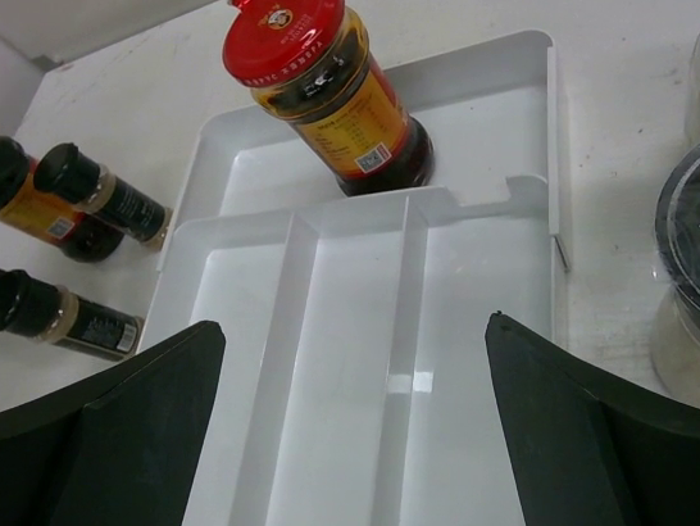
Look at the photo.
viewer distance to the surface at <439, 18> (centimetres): 39
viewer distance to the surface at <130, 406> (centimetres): 9
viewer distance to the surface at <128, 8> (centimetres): 65
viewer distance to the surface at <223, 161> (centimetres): 42
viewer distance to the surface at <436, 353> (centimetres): 27
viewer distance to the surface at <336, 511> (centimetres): 26
